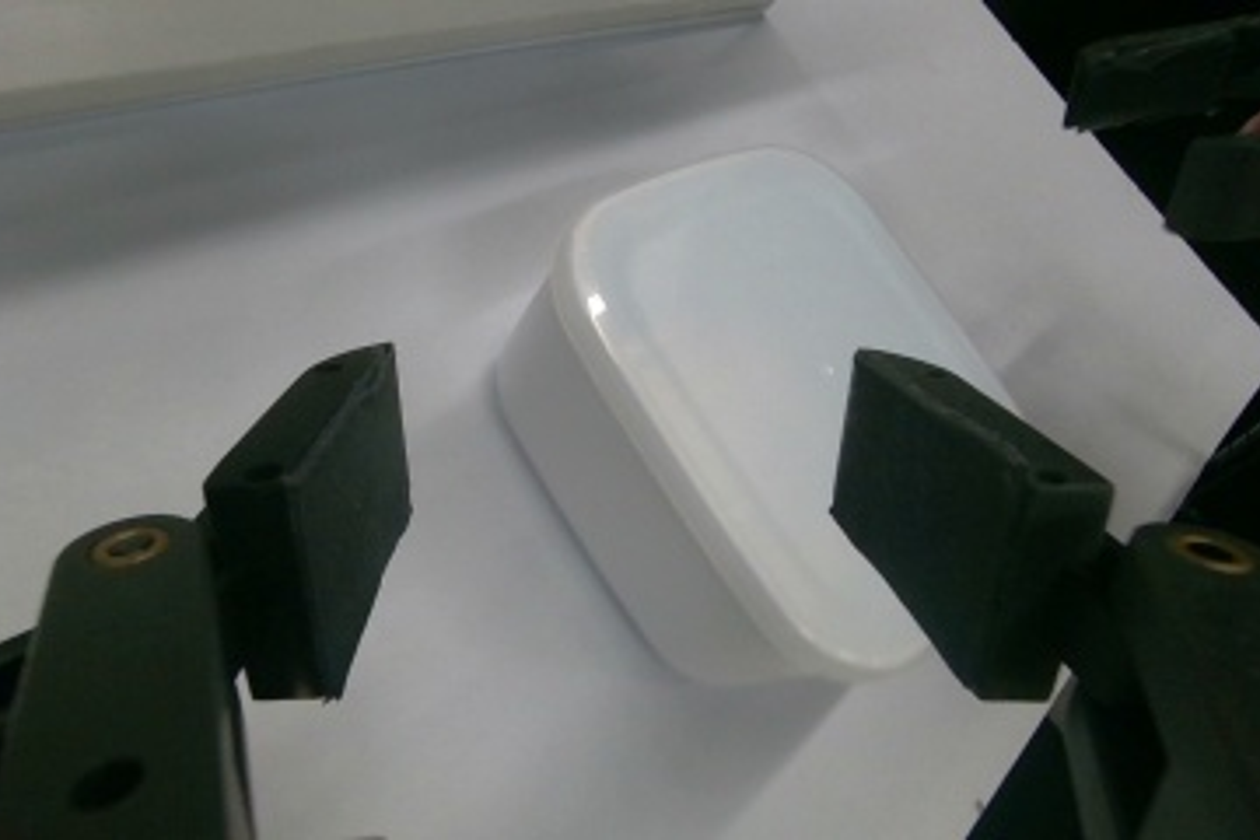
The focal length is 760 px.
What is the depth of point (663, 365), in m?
0.161
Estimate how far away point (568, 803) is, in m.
0.178
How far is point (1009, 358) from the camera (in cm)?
33.9
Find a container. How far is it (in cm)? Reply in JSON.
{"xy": [729, 274], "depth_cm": 18.1}
